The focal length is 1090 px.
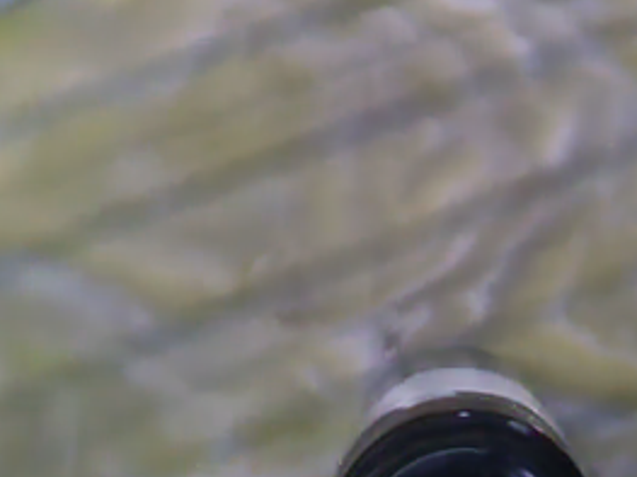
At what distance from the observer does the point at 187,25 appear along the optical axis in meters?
0.36

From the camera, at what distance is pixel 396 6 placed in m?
0.36

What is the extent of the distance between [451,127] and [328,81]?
0.142 ft

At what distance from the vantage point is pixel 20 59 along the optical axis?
0.37m

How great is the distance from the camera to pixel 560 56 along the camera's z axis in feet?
1.18

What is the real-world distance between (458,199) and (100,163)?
116 mm

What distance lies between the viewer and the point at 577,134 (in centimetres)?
35.9

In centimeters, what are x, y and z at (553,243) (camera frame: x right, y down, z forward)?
(7.8, 0.2, 35.9)

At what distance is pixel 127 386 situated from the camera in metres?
0.36

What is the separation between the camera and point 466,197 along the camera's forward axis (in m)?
0.36

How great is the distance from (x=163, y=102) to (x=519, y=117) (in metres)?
0.12

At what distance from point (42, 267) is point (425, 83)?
0.14 meters

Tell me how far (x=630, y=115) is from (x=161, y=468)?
19.2 cm

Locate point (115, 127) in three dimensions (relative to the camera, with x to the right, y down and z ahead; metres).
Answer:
(-0.065, -0.036, 0.366)

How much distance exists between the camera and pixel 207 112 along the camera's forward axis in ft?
1.20

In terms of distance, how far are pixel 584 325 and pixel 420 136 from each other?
0.275 ft

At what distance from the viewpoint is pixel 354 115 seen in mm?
362

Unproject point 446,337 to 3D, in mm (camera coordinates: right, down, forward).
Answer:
(42, 33, 360)
